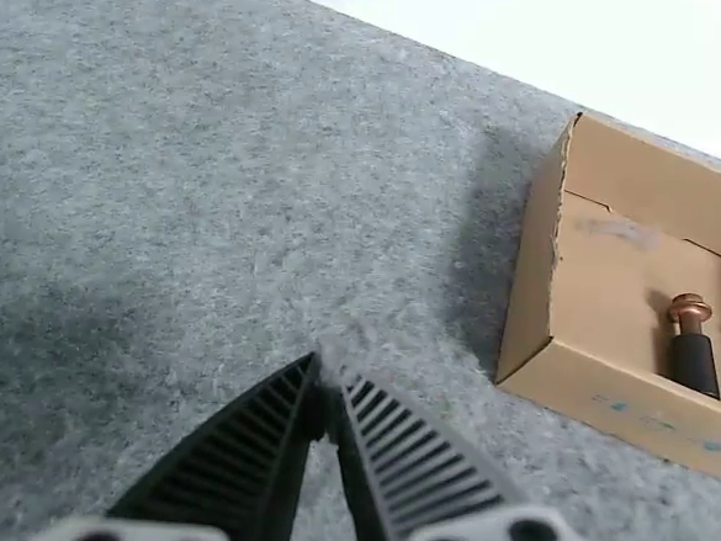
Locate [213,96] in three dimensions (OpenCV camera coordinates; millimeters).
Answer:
(-84, -99, 320)

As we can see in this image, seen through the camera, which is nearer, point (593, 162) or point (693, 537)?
point (693, 537)

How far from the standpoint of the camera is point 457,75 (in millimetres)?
382

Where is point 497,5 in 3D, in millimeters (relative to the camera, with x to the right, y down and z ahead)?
(89, -173, 368)

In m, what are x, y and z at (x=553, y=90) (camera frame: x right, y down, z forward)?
(0.138, -0.128, 0.401)

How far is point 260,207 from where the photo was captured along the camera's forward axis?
28.3 cm

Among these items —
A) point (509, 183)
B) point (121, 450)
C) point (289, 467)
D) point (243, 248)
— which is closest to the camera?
point (289, 467)

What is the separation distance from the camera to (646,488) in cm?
24.3

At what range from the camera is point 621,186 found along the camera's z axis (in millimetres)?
324

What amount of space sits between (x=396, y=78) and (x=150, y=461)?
10.70 inches

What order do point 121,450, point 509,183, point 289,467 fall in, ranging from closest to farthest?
point 289,467, point 121,450, point 509,183

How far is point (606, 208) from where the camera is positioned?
337 mm

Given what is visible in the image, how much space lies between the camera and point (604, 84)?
38.9 centimetres

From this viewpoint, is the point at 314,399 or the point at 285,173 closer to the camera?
the point at 314,399

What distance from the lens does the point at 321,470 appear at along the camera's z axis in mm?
218

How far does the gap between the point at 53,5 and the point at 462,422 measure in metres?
0.33

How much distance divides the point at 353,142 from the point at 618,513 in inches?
9.00

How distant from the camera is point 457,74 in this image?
0.38 meters

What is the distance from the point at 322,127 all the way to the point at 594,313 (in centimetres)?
18.2

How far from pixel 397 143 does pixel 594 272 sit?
13.4 cm

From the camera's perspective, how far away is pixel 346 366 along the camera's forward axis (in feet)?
0.37

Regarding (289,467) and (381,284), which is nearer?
(289,467)

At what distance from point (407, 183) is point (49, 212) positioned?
181 millimetres
